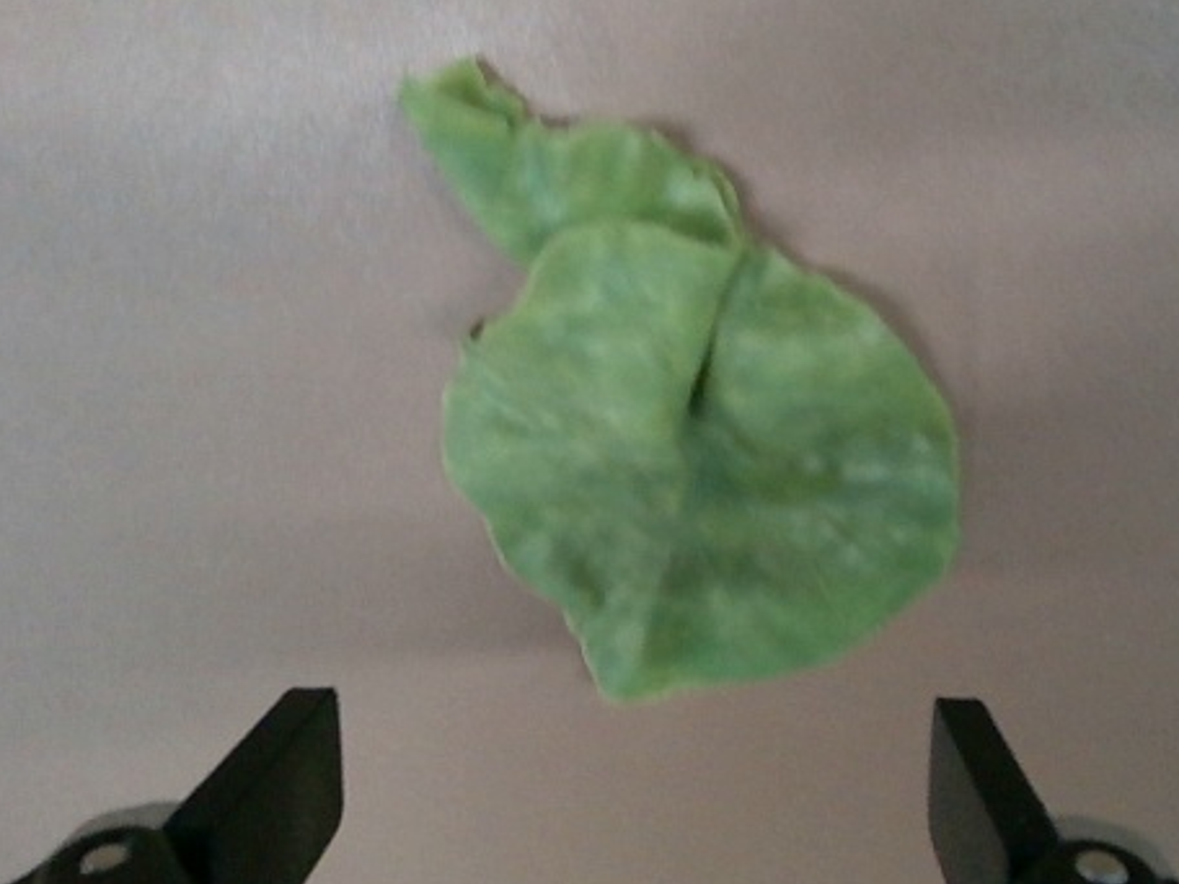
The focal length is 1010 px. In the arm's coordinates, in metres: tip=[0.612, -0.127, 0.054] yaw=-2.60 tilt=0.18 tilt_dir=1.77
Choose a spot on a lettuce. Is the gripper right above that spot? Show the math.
Lettuce: pixel (694, 448)
Spot straight below the gripper: (670, 579)
Offset right in the image ≈ 0.007 m
Offset up in the image ≈ 0.032 m
Image right, in the arm's axes = (cos(yaw), sin(yaw)) = (cos(-2.60), sin(-2.60)) = (-0.857, -0.516)
Image up, in the arm's axes = (-sin(yaw), cos(yaw)) = (0.516, -0.857)
Move = offset right * image right + offset up * image up = 0.007 * (-0.857, -0.516) + 0.032 * (0.516, -0.857) = (0.011, -0.031) m
Goal = tip + move = (0.612, -0.127) + (0.011, -0.031) = (0.623, -0.158) m
Distance to move = sqrt(0.011^2 + (-0.031)^2) = 0.033 m
Lined up (within 0.02 m)? 0.033 >= 0.02, so no
